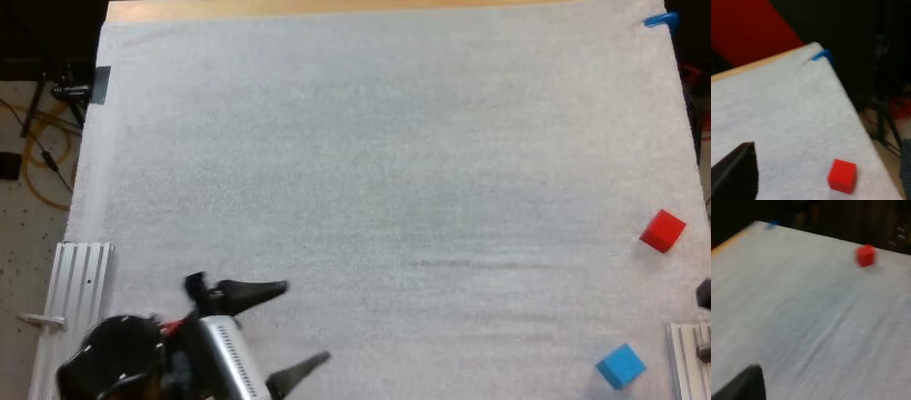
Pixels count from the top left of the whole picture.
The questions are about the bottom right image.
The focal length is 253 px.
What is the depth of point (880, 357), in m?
0.413
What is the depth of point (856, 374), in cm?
39.6
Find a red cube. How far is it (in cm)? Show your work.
Position in the image: (865, 255)
Opposite edges: (855, 255), (875, 255)
Size in the image = 875 - 855 = 20 px
Actual size ≈ 4.5 cm
Depth = focal length · actual size / size in the image = 253 · 4.5 / 20 = 56.9 cm
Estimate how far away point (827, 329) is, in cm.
46.0
